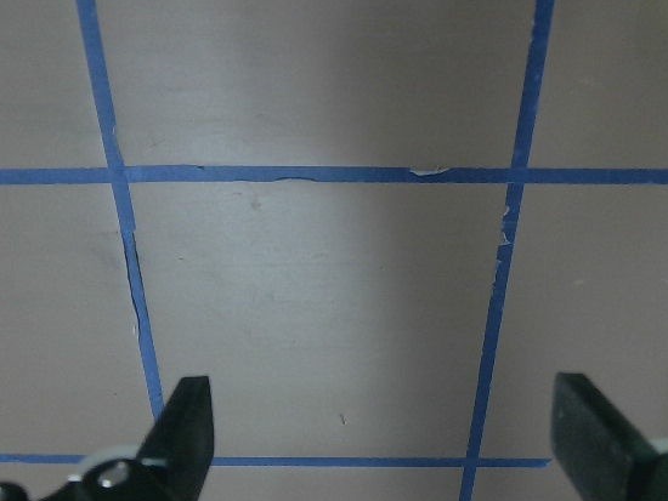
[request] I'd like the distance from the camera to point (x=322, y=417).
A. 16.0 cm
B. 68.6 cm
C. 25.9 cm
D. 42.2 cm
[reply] D. 42.2 cm
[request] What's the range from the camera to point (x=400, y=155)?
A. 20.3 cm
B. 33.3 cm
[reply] B. 33.3 cm
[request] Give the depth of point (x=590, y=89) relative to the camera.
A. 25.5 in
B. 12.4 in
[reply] B. 12.4 in
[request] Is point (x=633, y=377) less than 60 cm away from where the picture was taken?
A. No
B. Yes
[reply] B. Yes
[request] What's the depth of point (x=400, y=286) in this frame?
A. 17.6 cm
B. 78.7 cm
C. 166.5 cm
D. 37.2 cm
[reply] D. 37.2 cm
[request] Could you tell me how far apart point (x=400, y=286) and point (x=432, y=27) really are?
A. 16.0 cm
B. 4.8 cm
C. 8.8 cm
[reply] A. 16.0 cm
